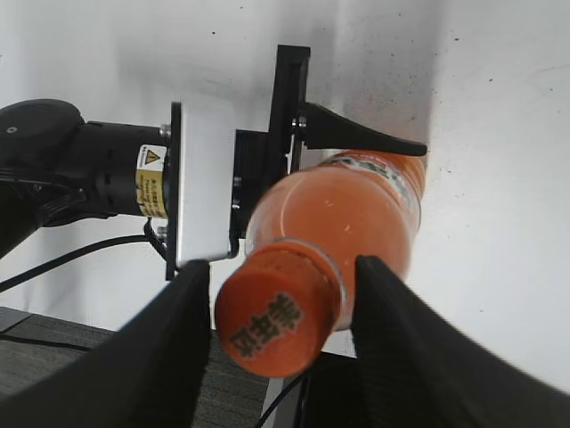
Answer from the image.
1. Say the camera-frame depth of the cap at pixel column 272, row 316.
0.103 m
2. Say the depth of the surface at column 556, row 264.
0.306 m
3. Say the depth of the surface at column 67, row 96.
0.421 m
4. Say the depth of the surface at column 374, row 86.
0.318 m
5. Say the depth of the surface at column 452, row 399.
0.061 m
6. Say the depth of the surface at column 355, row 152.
0.255 m
